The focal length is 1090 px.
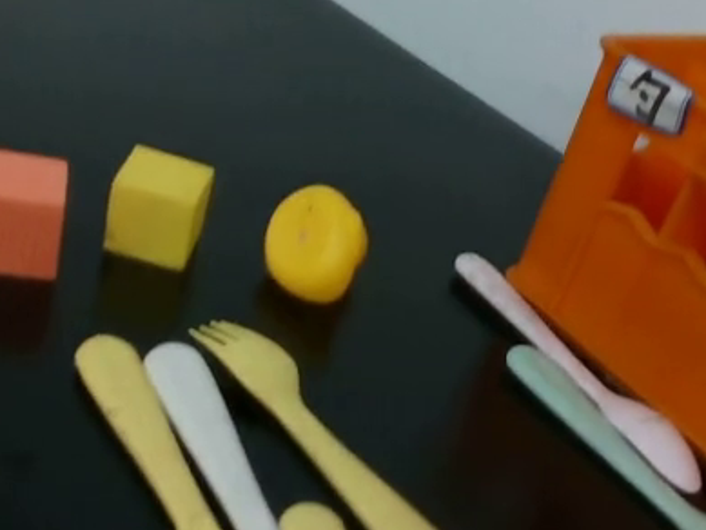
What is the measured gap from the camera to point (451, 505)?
0.387 metres

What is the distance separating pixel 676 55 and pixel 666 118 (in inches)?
2.66

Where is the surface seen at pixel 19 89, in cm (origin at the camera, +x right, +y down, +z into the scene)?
(-15.8, -8.3, 52.5)

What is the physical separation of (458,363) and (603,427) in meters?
0.064

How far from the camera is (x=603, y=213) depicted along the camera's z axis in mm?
472

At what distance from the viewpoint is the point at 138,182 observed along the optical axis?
43.6 cm

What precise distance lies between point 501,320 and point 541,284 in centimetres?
3.0

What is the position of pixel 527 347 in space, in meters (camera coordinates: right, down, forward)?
(0.075, 0.035, 0.466)

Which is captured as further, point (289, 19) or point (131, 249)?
point (289, 19)

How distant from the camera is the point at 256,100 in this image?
0.589m

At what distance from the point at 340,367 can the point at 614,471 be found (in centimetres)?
11.6

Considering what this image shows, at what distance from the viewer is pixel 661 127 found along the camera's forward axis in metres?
0.445

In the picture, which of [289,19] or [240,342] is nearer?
[240,342]

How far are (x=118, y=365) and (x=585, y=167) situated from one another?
218 mm

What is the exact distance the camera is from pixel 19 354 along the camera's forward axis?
0.384 m

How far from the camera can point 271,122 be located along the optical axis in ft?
1.880

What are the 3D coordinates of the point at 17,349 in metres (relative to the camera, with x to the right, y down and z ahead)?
(-0.117, 0.030, 0.386)

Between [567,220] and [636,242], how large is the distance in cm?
3.7

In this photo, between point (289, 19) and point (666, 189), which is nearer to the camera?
point (666, 189)

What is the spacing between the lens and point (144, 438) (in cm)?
36.5

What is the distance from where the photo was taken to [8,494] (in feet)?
1.099
